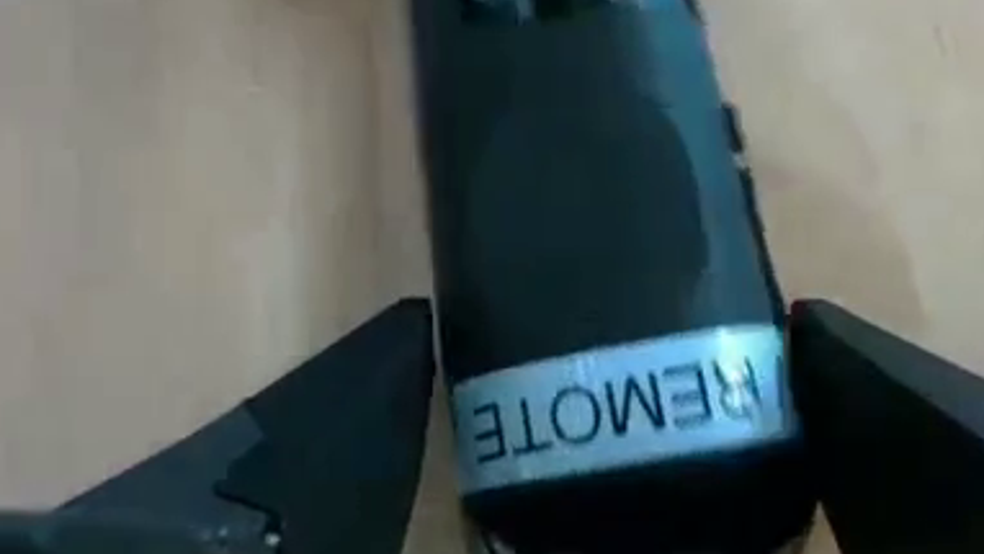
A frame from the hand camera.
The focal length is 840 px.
From this vantage point, how far off is the silver label reading REMOTE at pixel 619,413?
A) 0.16 metres
B) 0.09 metres
C) 0.05 metres
=> B)
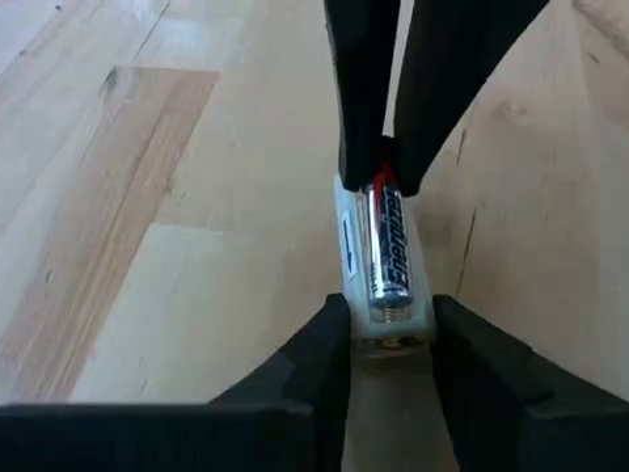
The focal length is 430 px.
From this vantage point, how far off is the silver battery at pixel 389,249?
A) 0.36 metres
B) 0.15 metres
C) 0.23 metres
D) 0.10 metres
=> D)
